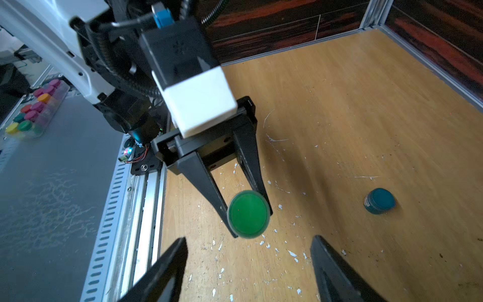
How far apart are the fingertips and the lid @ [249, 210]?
1.3 in
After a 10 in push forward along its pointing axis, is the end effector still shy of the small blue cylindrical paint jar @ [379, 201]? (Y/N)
N
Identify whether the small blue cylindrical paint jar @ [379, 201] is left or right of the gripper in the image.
right
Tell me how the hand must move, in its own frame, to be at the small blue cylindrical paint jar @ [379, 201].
right by 8.4 in / down by 4.0 in / forward by 5.7 in
